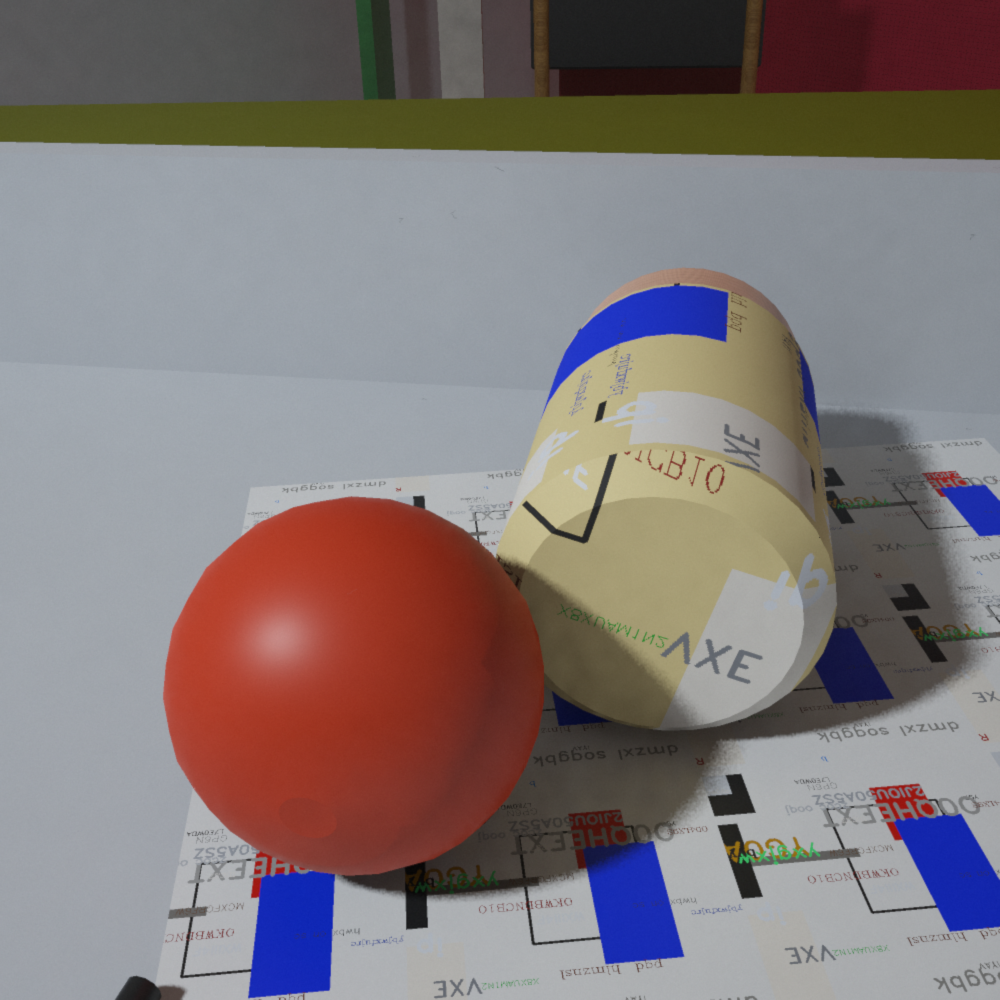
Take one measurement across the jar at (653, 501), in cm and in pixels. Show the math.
Real size ~ 6.2 cm
Edge pixels: (507, 518), (824, 483)
Size in pixels = sqrt((824 - 507)**2 + (518 - 483)**2) = 319 px
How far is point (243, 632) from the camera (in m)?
0.173
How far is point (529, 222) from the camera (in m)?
0.345
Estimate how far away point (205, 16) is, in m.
3.037
